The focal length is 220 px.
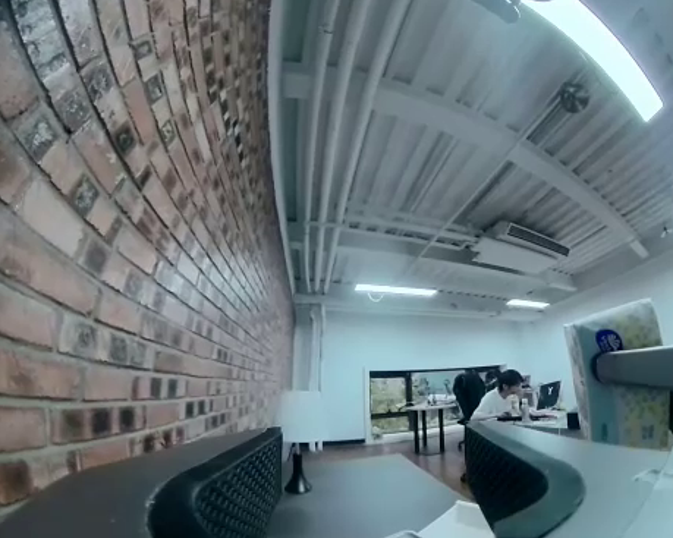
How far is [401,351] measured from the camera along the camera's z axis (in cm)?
377.8

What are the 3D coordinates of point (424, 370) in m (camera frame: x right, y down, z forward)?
(1.633, 1.878, 3.624)

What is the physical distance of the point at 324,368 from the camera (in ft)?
11.736

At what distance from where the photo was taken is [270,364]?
173.7cm

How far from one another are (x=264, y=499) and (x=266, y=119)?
1388 mm

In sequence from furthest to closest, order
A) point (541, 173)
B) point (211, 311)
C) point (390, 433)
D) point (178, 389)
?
1. point (390, 433)
2. point (541, 173)
3. point (211, 311)
4. point (178, 389)

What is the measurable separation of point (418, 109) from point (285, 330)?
8.314ft

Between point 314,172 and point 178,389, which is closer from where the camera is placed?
point 178,389

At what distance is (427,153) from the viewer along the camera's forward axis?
5.956ft

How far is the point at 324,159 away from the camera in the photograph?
60.19 inches

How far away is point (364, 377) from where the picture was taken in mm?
3547

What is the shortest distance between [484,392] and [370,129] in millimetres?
2806

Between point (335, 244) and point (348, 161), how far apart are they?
3.240ft

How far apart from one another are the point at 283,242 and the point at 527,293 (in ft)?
15.034

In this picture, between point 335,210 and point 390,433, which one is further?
point 390,433

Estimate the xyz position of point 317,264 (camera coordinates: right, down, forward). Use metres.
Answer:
(-0.230, -0.055, 2.710)

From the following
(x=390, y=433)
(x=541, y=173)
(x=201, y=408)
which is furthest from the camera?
(x=390, y=433)

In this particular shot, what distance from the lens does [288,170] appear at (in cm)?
209.9

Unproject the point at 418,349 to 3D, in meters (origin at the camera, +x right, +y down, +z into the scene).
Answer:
(1.547, 1.511, 3.795)

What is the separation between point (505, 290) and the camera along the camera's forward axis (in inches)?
138.96

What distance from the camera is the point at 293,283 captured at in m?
3.399

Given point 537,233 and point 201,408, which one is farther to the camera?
point 537,233

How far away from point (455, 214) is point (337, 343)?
2.820 metres
